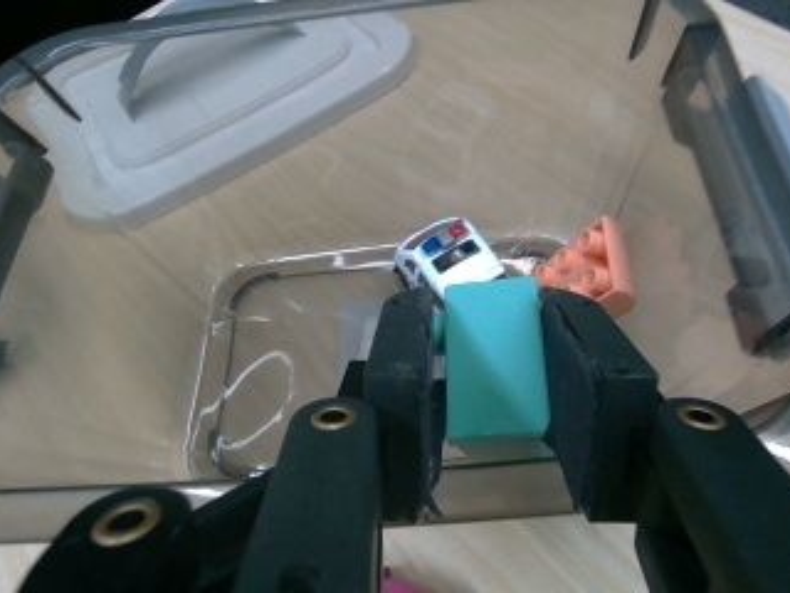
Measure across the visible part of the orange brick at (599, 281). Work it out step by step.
Real size ≈ 3.5 cm
Edges: (570, 242), (624, 313)
Size in pixels = sqrt((624 - 570)^2 + (313 - 242)^2) = 89 px
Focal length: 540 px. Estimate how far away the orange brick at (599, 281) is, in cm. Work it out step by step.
Depth = focal length * real size / size in pixels = 540 * 3.5 / 89 = 21.2 cm
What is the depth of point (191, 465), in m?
0.24
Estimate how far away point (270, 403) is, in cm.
25.1
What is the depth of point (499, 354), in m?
0.10
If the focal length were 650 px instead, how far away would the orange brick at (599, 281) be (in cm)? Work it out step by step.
Depth = focal length * real size / size in pixels = 650 * 3.5 / 89 = 25.6 cm
